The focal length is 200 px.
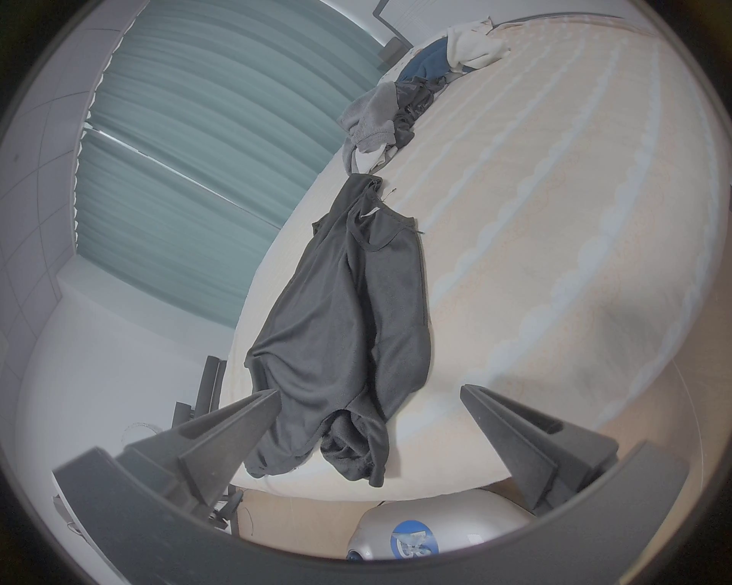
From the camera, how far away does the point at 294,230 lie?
2.690ft

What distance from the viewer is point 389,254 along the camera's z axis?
228 mm

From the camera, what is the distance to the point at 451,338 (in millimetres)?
134

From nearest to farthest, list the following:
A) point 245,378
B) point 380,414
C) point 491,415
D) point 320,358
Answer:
point 491,415 < point 380,414 < point 320,358 < point 245,378

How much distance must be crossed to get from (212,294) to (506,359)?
258.9cm

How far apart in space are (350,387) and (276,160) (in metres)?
1.695

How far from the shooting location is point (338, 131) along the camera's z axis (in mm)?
1218

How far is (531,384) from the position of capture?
85 mm

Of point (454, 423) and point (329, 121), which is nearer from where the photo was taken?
point (454, 423)

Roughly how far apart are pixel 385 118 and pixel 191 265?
7.418 ft

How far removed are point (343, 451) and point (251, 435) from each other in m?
0.118

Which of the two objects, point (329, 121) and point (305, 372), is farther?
point (329, 121)

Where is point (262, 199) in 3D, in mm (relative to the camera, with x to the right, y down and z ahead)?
(-852, -776, 1438)

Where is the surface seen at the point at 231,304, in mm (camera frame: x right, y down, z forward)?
(-1597, 136, 2077)

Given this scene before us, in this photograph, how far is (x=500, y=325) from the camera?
4.39 inches

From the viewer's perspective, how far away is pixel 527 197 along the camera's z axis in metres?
0.121

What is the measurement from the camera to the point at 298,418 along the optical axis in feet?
0.747

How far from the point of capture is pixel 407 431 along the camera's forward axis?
12.8 cm

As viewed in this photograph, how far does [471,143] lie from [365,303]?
0.796 feet

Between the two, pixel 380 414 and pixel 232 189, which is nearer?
pixel 380 414

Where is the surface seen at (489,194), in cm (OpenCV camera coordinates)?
(11.4, -9.0, 15.1)

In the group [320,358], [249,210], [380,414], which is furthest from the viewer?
[249,210]

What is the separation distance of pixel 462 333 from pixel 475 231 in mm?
88
